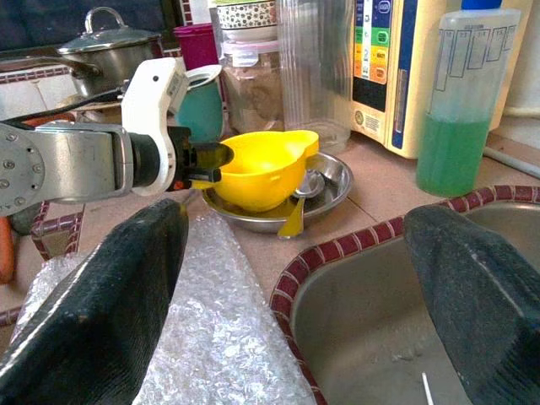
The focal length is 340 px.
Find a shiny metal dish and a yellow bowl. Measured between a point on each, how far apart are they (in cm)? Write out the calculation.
Shiny metal dish: at (336, 172), depth ≈ 37.8 cm
Yellow bowl: at (265, 172), depth ≈ 30.3 cm
Gap across the image ≈ 7.8 cm
Depth gap = 37.8 - 30.3 = 7.5 cm
Total distance = √(gap across the image² + depth gap²) = √(7.8² + 7.5²) = 10.8 cm
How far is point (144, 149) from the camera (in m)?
0.259
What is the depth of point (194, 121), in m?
0.518
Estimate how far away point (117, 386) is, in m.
0.062
